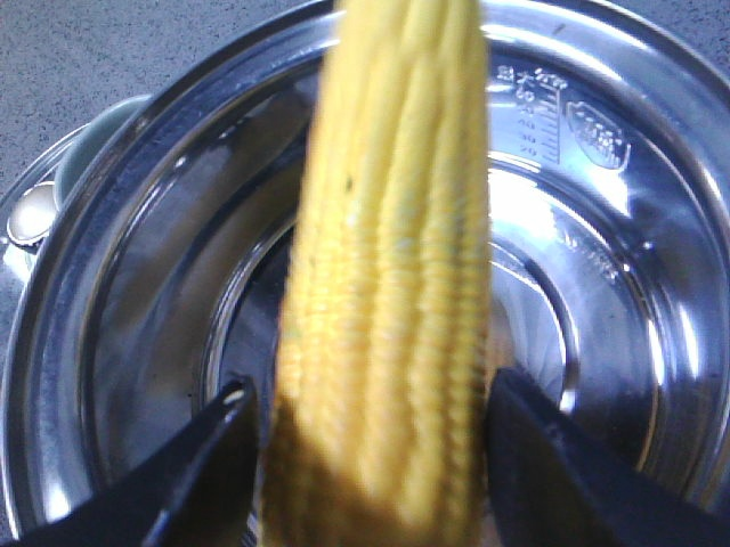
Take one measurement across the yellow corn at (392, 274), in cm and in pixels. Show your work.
Physical span ≈ 4.3 cm
Edges: (289, 267), (490, 282)
Span in pixels = √((490 - 289)² + (282 - 267)²) = 202 px
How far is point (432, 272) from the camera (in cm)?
10.7
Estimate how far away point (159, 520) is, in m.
0.068
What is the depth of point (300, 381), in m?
0.108
